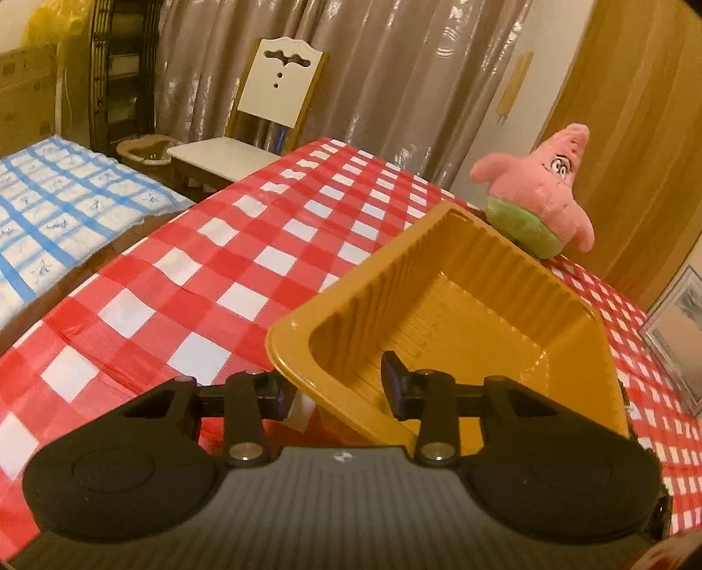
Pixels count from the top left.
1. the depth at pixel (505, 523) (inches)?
1.5
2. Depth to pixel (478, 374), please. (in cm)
21.5
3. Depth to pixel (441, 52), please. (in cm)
105.2
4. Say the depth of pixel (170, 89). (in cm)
144.7
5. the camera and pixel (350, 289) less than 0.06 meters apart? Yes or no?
no
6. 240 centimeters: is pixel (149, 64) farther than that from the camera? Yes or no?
no
